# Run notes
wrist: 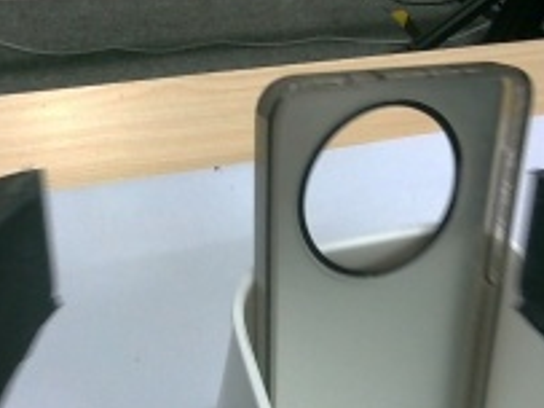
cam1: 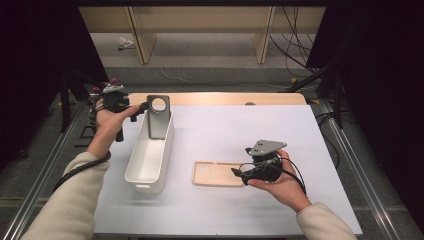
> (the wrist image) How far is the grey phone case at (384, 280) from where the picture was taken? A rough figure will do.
about 18 centimetres
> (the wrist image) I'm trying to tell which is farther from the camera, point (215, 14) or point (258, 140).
point (215, 14)
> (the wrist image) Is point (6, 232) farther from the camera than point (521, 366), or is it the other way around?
point (521, 366)
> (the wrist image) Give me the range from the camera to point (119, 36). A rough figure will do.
about 141 centimetres
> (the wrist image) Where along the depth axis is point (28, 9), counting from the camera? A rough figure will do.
about 141 centimetres
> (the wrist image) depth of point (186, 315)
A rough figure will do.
about 26 centimetres
